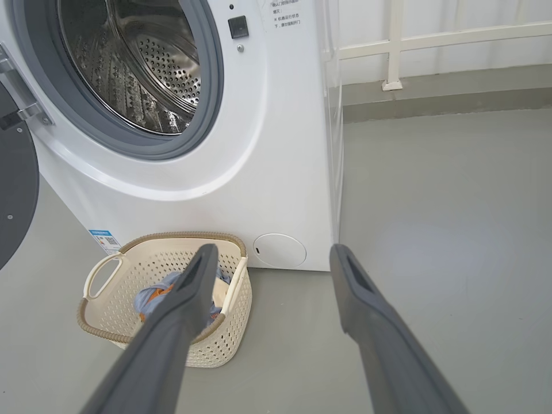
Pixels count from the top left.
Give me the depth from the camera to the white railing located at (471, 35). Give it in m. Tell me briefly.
0.935 meters.
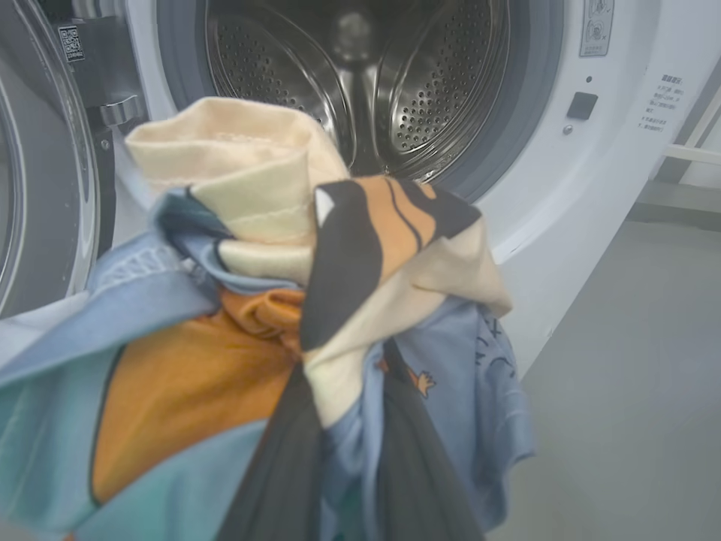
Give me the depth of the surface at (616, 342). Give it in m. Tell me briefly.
0.745 meters.
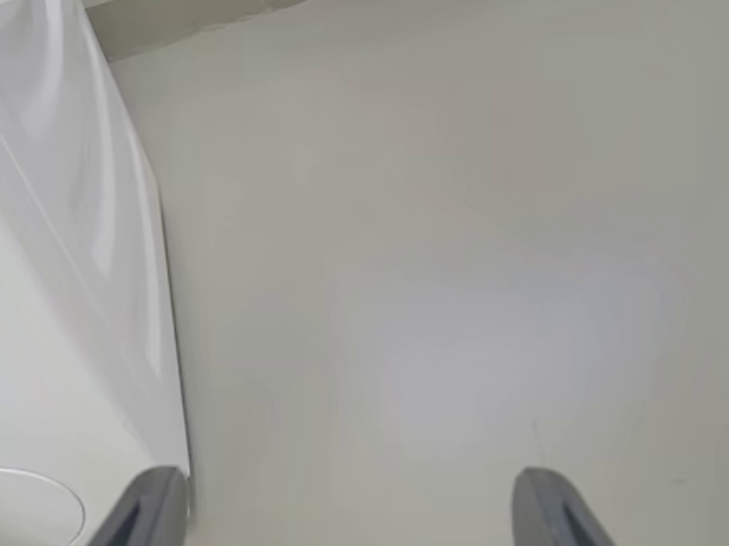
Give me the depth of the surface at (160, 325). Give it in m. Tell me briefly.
0.586 meters.
